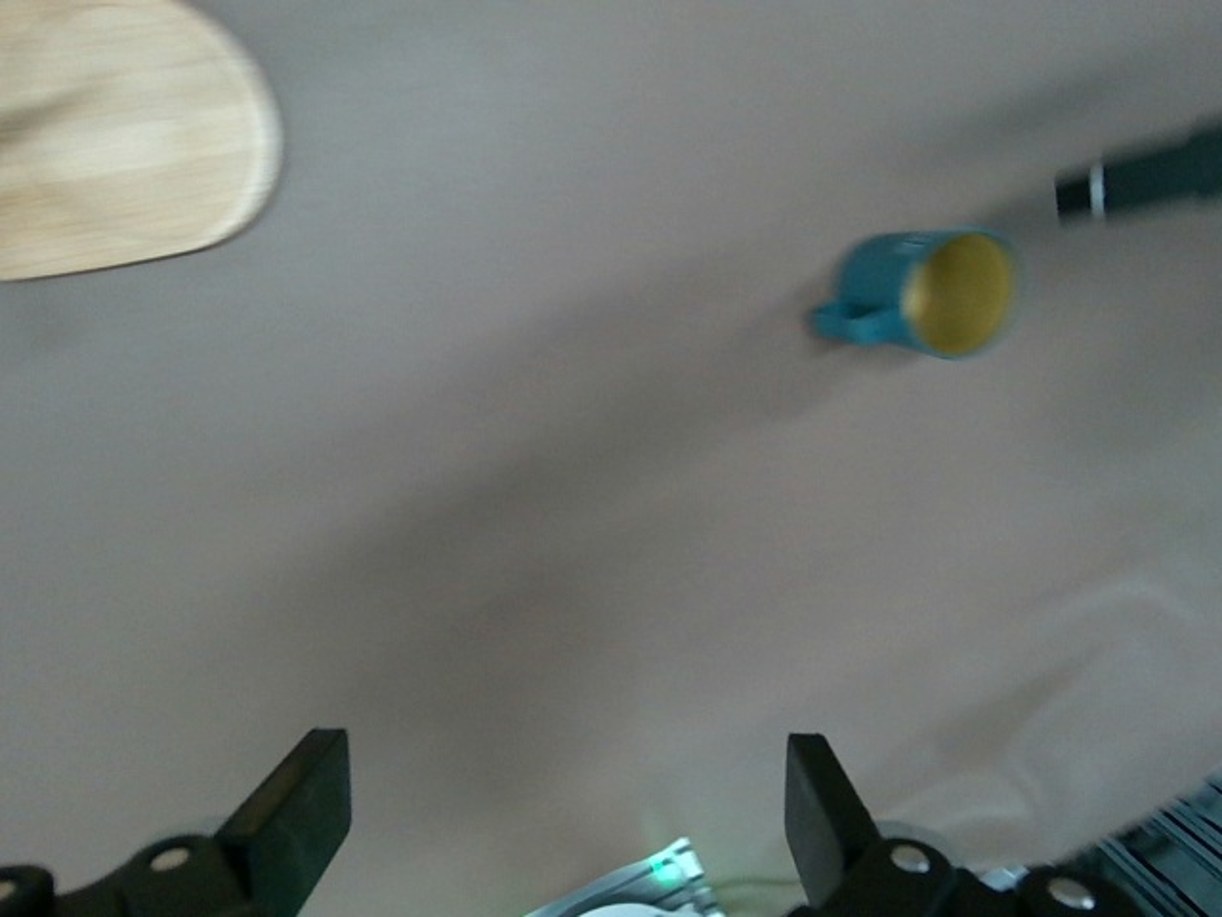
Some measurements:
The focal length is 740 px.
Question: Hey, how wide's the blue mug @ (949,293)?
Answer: It measures about 7.3 centimeters.

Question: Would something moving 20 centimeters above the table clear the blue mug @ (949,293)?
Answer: Yes.

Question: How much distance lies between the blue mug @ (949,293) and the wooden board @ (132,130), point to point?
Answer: Somewhere around 51.1 centimeters.

